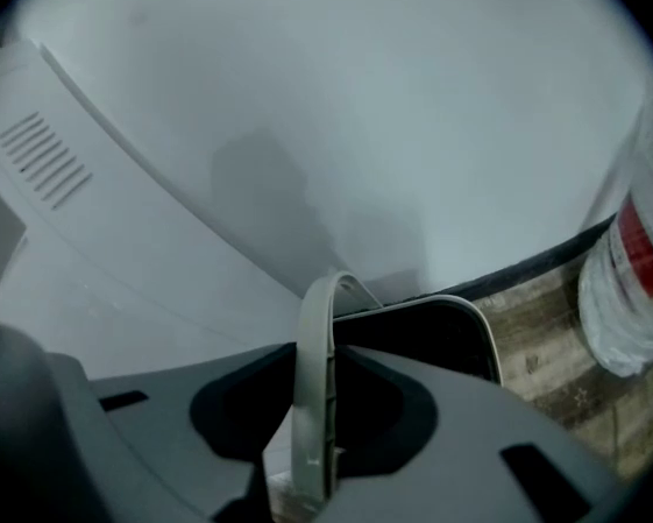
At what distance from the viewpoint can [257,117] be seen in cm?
10.9

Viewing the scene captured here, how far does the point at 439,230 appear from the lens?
0.602ft

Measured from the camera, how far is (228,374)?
0.058 meters

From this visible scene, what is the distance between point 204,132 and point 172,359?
0.733 feet

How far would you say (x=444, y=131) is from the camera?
0.106 metres

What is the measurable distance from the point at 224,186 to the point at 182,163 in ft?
0.172

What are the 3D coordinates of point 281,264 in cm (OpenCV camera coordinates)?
(-6.6, 0.5, 24.9)

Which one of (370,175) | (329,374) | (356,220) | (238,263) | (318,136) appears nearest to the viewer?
(329,374)

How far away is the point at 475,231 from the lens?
0.586 feet

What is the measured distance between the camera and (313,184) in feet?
0.511

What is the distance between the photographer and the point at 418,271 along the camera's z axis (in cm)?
24.2

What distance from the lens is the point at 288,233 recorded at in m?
0.204

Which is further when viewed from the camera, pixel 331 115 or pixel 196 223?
pixel 196 223

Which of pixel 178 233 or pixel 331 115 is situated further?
pixel 178 233

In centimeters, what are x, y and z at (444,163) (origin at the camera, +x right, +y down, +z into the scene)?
(10.4, -8.6, 12.7)

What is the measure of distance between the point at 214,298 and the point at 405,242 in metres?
0.245

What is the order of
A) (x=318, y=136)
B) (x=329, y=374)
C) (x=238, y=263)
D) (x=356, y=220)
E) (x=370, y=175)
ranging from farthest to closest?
1. (x=238, y=263)
2. (x=356, y=220)
3. (x=370, y=175)
4. (x=318, y=136)
5. (x=329, y=374)

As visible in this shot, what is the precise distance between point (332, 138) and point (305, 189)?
0.053 meters

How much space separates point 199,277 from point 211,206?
0.280 ft

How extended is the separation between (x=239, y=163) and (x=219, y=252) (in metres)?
0.120

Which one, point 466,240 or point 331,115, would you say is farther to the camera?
point 466,240

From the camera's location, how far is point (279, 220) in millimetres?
191

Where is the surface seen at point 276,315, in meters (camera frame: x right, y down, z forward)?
(-0.080, 0.086, 0.270)
